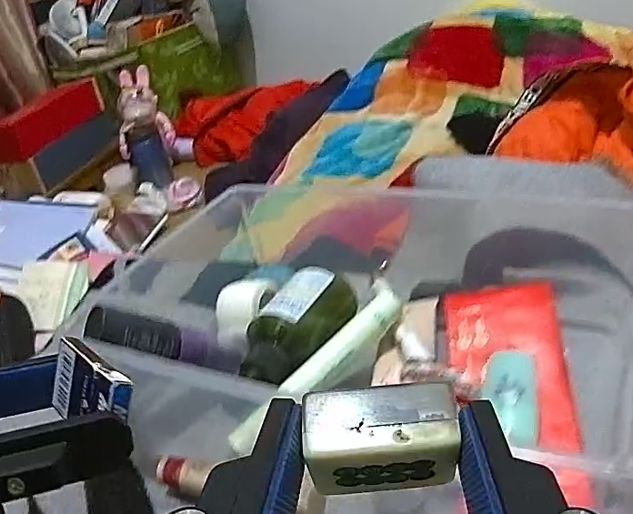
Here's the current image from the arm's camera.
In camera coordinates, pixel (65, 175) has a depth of 1.23 m.
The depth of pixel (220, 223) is 0.35 m.
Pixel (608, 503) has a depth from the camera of 0.13 m.
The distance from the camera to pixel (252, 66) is 2.07 m.
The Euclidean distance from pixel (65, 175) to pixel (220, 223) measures 1.05 m.
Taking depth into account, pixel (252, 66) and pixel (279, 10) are 0.27 m apart.
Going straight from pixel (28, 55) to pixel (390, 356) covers 2.02 m.
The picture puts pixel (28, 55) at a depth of 1.78 m.
